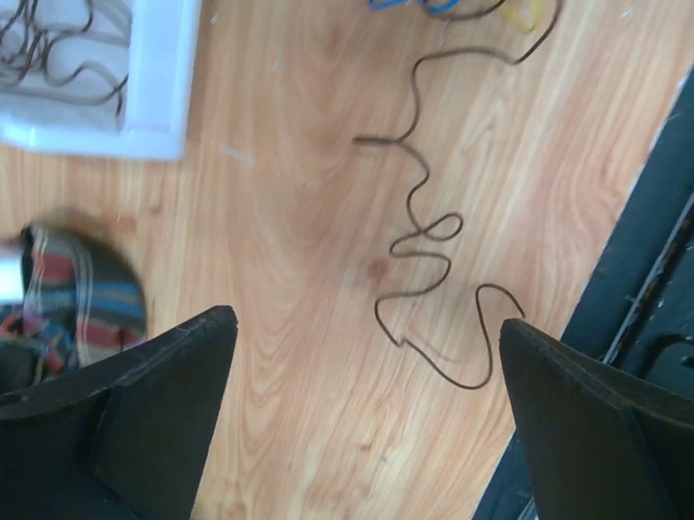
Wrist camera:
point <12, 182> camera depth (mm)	306
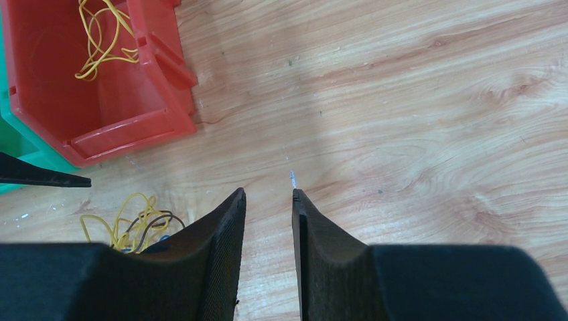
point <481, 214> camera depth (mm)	214
